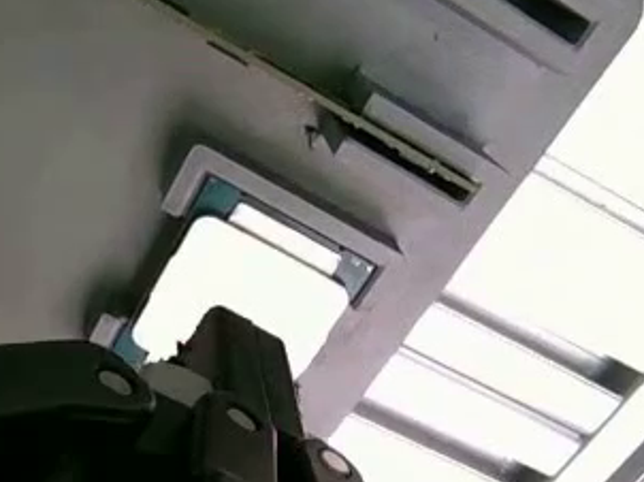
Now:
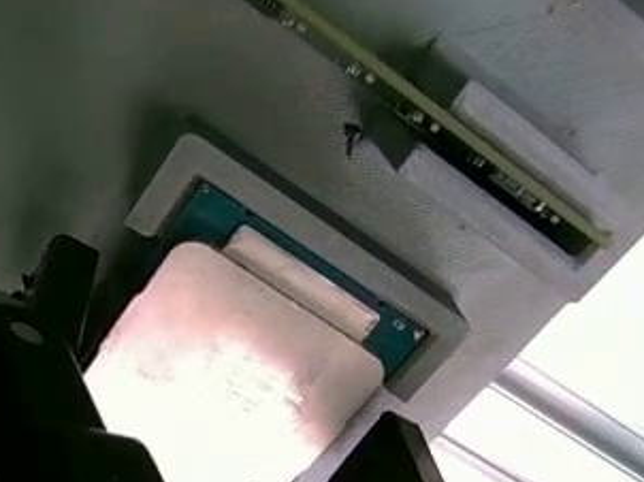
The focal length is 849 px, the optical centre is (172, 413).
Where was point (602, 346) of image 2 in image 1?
[514, 269]
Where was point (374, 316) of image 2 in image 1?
[337, 257]
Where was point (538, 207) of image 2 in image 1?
[431, 171]
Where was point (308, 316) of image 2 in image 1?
[290, 261]
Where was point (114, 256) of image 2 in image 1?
[155, 232]
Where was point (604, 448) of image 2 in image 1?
[531, 348]
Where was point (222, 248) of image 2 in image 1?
[227, 219]
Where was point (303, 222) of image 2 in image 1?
[281, 197]
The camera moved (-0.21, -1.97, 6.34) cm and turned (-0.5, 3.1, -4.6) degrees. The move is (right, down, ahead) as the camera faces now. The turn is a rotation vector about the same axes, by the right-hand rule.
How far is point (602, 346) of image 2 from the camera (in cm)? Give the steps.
Same point in image 1: (514, 269)
Lens distortion: small
With the camera's turn undone = (514, 269) rotated by (0.5, -3.1, 4.6) degrees = (473, 290)
Parallax in x = 473 - 602 = -129 px
Pixels from centre = 473 - 172 = 301 px
Depth = (focal length * move right - pixels from centre * move ahead) / parallax = (849 * (-0.21) - 301 * 6.34) / (-129) = (-178.29 - 1908.34) / (-129) = -2086.63 / (-129) = 16.2 cm
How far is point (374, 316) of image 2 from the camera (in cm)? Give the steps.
Same point in image 1: (337, 257)
Lens distortion: small
With the camera's turn undone = (337, 257) rotated by (0.5, -3.1, 4.6) degrees = (302, 263)
Parallax in x = 302 - 374 = -72 px
Pixels from centre = 302 - 172 = 130 px
Depth = (focal length * move right - pixels from centre * move ahead) / parallax = (849 * (-0.21) - 130 * 6.34) / (-72) = (-178.29 - 824.2) / (-72) = -1002.49 / (-72) = 13.9 cm
